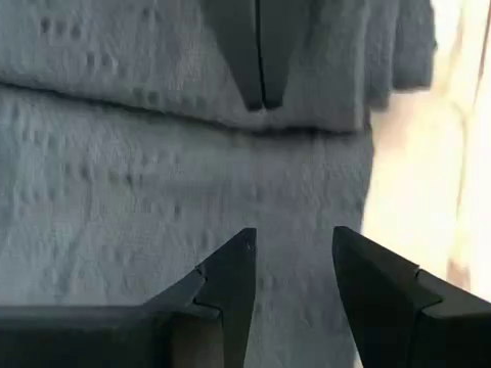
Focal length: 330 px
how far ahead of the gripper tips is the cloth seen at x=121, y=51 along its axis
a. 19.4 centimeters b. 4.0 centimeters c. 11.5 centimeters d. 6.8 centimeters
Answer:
b. 4.0 centimeters
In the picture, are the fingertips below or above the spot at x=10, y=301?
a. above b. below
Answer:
a. above
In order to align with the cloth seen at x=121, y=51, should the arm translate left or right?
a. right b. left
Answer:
b. left
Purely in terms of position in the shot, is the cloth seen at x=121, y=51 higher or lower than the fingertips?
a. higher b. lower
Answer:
a. higher
